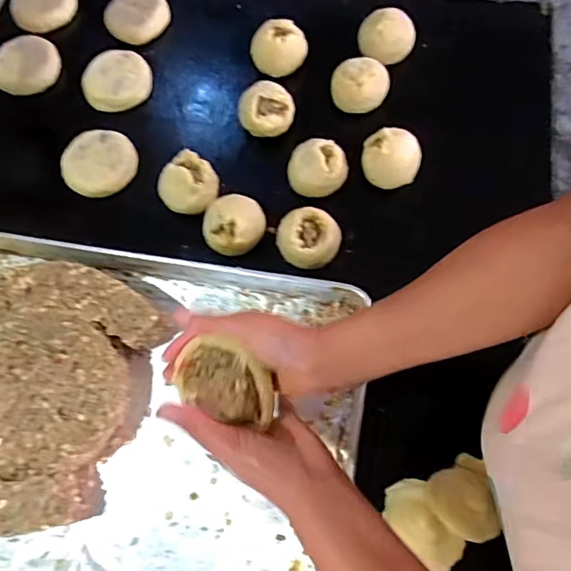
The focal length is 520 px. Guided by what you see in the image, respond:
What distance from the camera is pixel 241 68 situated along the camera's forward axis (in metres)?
0.812

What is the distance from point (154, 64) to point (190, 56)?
0.061 metres

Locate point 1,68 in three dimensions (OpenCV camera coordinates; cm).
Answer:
(-44.9, -34.4, 79.2)

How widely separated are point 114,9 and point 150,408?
634mm

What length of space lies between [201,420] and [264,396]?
59 mm

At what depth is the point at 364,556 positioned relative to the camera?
1.158ft

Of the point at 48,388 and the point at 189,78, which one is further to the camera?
the point at 189,78

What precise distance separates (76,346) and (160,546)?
24.2cm

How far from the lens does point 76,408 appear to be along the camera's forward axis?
58.6cm

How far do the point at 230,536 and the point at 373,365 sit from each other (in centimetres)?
30.3

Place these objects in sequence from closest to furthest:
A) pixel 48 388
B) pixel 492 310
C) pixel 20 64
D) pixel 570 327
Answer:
pixel 570 327
pixel 492 310
pixel 48 388
pixel 20 64

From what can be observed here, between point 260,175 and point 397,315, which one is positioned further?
point 260,175

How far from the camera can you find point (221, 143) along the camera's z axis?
0.808 meters

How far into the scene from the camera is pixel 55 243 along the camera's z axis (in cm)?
66.5

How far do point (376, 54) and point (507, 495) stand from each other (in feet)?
2.092

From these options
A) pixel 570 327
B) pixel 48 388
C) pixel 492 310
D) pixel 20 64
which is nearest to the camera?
pixel 570 327

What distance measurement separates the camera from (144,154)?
2.645 ft

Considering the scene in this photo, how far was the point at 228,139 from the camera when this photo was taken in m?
0.805

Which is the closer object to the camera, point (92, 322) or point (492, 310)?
point (492, 310)

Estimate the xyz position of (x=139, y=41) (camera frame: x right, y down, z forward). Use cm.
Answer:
(-24.2, -40.3, 83.2)

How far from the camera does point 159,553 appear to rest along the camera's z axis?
0.580 meters

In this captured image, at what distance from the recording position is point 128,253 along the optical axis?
0.654 m

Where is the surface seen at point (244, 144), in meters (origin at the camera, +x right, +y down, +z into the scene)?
(-0.066, -0.222, 0.804)
